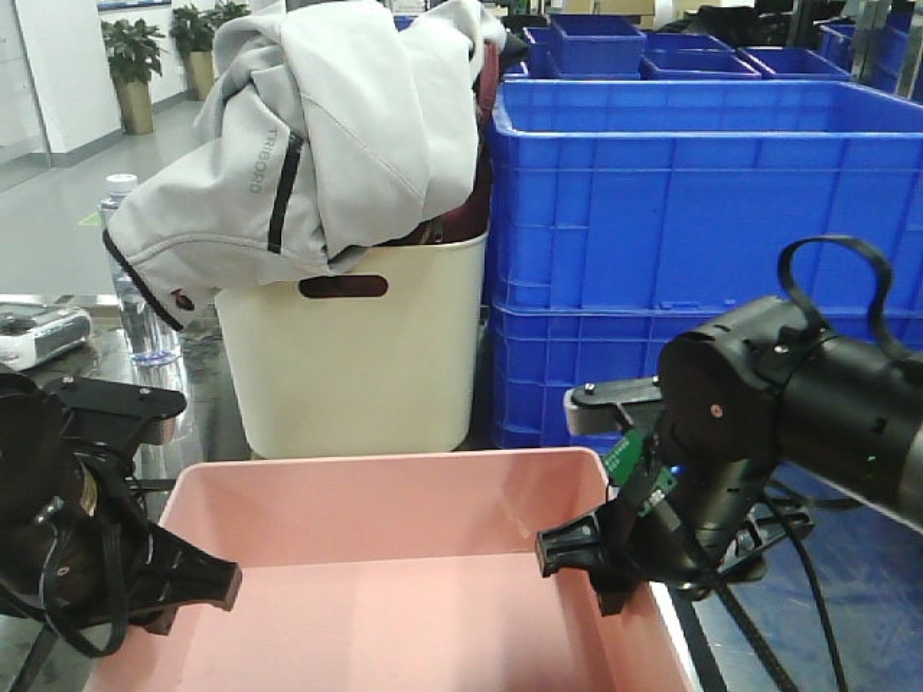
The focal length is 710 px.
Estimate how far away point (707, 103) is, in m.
0.859
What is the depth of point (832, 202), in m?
0.601
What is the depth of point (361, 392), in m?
0.665
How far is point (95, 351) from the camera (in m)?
0.938
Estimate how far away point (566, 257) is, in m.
0.628
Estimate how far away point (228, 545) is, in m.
0.575
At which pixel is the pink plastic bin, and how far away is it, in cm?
(359, 571), 58.3 cm
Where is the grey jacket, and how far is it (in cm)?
(325, 131), 48.2 cm
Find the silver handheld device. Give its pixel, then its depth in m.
(31, 333), 0.853 m
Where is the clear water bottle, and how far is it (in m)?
(153, 352), 0.895 m
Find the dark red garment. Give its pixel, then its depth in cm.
(469, 224), 63.8 cm
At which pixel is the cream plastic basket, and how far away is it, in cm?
(374, 355), 64.9 cm
